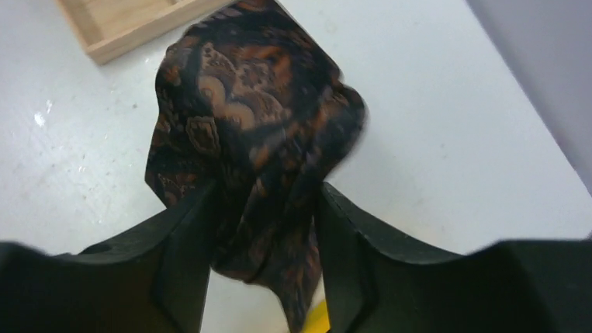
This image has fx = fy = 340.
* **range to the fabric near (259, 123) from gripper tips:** 3 cm
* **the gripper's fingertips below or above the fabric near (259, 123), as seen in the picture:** below
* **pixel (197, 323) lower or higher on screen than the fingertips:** lower
